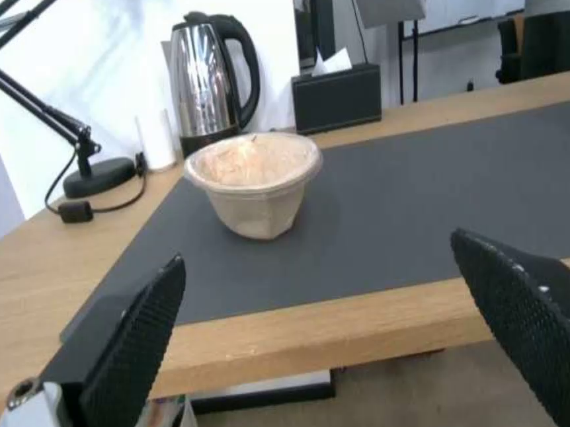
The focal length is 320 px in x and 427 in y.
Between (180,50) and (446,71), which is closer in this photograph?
(180,50)

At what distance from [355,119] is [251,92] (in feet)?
0.862

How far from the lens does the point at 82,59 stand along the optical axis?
874mm

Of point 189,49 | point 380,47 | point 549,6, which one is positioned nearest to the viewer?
point 189,49

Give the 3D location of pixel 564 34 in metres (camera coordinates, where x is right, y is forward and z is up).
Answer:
(0.917, 1.042, 0.442)

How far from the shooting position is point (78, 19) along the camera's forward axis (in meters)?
0.848

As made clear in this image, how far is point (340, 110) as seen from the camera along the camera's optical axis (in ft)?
2.540

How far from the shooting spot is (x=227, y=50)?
0.775m

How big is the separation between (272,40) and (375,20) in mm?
1330

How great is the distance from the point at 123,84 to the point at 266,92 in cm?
39.1

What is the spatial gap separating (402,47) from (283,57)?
205.9 centimetres

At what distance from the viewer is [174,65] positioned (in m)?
0.760

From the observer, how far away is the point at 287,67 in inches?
33.46

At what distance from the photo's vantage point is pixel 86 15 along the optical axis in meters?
0.844

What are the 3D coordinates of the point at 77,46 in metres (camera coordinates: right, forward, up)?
(-0.554, 0.867, 0.334)

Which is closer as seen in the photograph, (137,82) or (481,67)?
(137,82)

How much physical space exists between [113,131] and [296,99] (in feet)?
1.777

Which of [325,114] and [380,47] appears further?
[380,47]

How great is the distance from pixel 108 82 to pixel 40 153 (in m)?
0.290

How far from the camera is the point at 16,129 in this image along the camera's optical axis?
0.945m

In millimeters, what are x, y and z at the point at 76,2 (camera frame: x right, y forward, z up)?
(-536, 837, 408)

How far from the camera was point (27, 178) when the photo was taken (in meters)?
0.981

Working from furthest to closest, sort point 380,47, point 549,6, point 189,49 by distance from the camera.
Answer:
point 380,47 > point 549,6 > point 189,49
